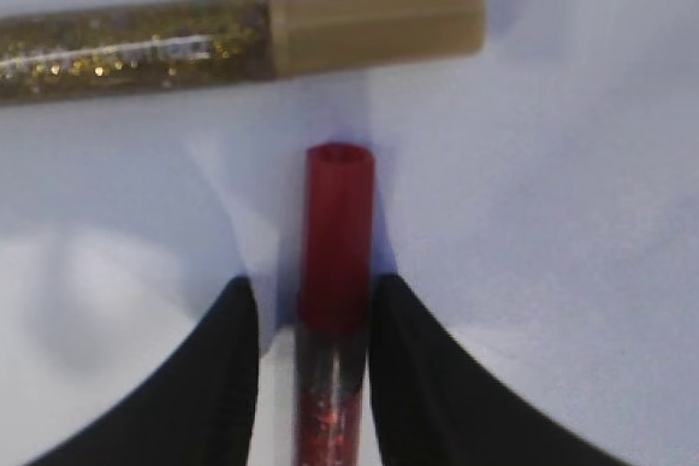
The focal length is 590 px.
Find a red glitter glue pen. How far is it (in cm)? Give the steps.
Position in the image: (335, 253)
Opposite edges: (297, 310), (368, 314)
Apparent size = sqrt((368 - 297)^2 + (314 - 310)^2) = 71 px
Physical size: about 1.3 cm
Depth = focal length * physical size / apparent size = 590 * 1.3 / 71 = 10.8 cm
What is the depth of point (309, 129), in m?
0.107
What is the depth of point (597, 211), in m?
0.113
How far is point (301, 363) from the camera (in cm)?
11.5
